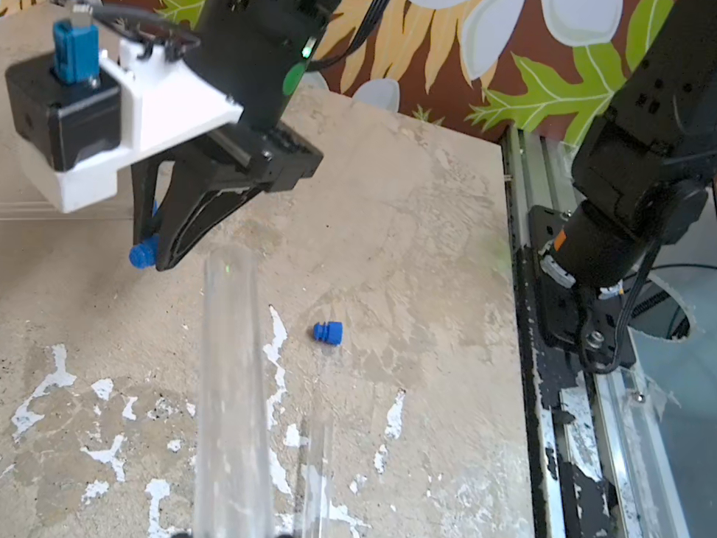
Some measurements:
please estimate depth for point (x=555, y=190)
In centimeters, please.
66.4 centimeters
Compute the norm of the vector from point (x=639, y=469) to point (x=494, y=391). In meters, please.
0.100 meters
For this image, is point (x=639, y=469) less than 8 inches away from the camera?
no
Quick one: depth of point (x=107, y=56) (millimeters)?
173 millimeters
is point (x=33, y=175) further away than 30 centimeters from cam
no
